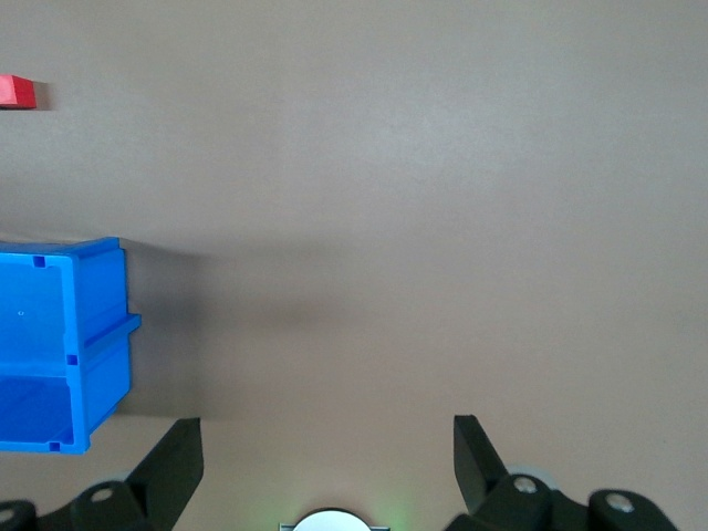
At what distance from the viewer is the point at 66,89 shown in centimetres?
57.6

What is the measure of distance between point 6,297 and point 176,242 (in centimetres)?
26.8

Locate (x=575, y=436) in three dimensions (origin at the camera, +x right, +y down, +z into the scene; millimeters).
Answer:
(352, 271, 681)

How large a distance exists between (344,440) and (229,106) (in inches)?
20.85

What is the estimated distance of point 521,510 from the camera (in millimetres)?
95

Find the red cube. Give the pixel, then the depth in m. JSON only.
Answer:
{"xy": [17, 91], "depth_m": 0.543}

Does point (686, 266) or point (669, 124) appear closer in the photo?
point (669, 124)

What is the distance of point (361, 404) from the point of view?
2.195 ft

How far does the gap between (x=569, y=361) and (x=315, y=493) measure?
18.05 inches

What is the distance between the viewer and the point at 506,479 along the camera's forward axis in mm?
105

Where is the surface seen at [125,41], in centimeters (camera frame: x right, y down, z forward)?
(-30.8, -30.1, 56.4)

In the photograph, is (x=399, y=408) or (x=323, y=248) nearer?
(x=323, y=248)

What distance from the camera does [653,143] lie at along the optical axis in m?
0.59

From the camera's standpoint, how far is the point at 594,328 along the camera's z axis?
2.115 feet

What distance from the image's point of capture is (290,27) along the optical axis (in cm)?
56.2

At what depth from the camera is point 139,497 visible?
11.2 cm

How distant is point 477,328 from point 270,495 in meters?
0.43
